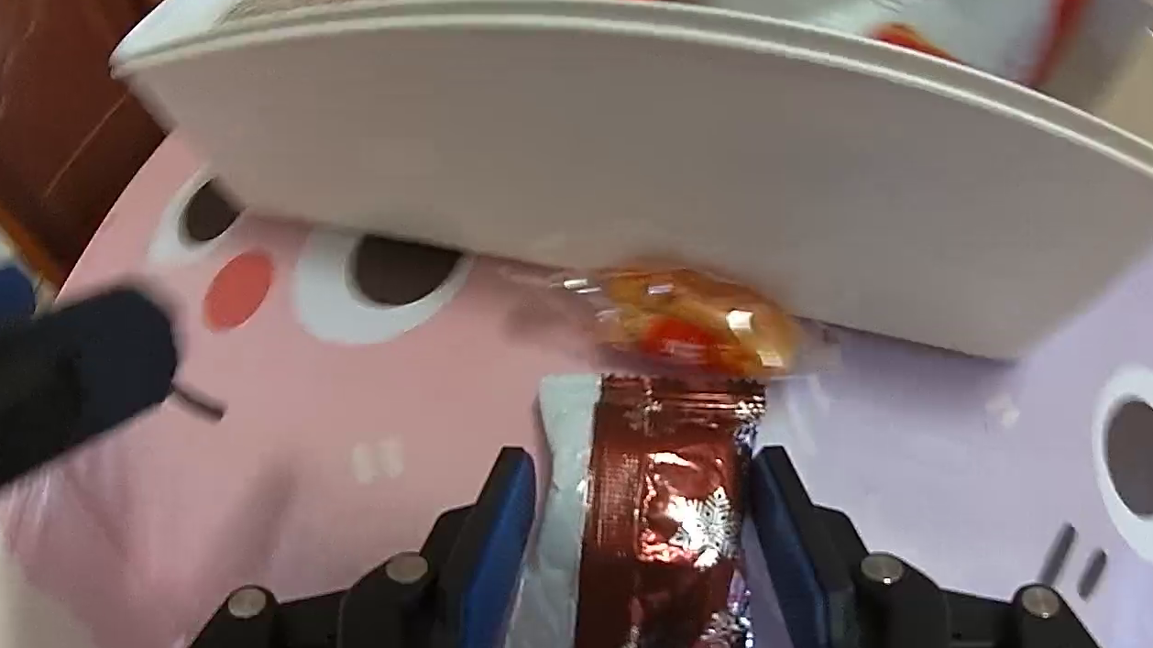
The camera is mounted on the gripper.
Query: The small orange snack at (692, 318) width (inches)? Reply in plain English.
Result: About 0.9 in, judging by the image.
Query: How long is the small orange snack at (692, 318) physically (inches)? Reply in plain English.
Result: It's about 2.5 in long.
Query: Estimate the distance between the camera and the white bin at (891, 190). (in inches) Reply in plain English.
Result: Around 3.6 in.
